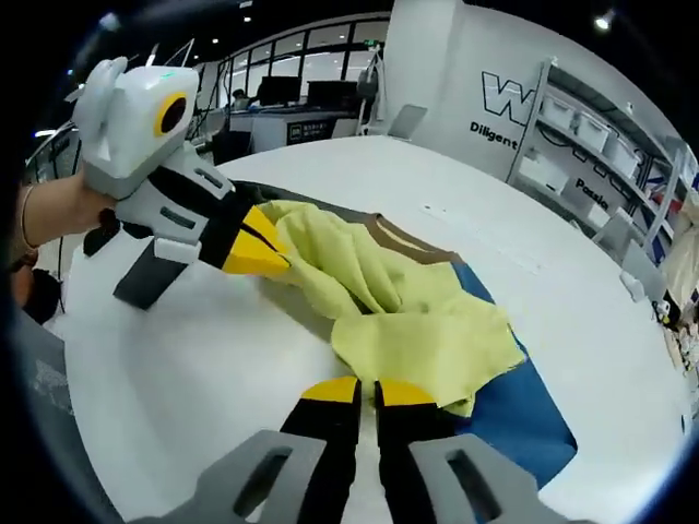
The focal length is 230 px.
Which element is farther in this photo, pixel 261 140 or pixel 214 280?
pixel 261 140

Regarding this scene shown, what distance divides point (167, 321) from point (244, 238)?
0.402ft

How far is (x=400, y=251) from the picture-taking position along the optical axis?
26.7cm

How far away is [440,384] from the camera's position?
0.115 metres

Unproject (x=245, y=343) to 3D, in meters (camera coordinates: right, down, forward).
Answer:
(-0.091, 0.055, 0.158)

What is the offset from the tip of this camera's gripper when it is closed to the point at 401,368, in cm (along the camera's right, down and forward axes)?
(1.1, -0.3, -1.0)

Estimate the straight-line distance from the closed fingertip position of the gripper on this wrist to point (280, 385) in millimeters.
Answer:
73

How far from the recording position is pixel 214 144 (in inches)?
76.61

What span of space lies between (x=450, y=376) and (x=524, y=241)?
391mm

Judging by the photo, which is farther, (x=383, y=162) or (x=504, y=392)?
(x=383, y=162)

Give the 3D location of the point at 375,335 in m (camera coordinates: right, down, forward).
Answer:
(0.008, 0.037, 0.132)

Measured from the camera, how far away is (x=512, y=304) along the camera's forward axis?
0.238 meters

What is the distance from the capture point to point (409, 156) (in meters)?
0.662

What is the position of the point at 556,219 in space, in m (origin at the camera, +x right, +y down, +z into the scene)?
(0.681, -0.186, 0.576)

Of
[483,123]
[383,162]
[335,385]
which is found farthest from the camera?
[483,123]

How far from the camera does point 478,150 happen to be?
1922mm

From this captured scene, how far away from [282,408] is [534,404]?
0.215m

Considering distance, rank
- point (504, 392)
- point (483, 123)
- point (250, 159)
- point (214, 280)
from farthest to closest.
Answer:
point (483, 123) > point (250, 159) > point (214, 280) > point (504, 392)

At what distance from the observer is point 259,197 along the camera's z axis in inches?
11.08

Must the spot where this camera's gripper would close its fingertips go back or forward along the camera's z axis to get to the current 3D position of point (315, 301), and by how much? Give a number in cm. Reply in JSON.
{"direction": "forward", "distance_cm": 3.8}

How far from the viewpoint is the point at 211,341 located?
15.2 cm

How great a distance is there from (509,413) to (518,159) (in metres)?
1.940

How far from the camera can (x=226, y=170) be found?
1.374ft

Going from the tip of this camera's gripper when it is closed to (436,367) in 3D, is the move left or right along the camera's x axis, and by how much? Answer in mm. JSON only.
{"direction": "right", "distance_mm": 30}

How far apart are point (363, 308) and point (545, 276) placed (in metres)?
0.332

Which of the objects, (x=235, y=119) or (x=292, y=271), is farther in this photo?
(x=235, y=119)
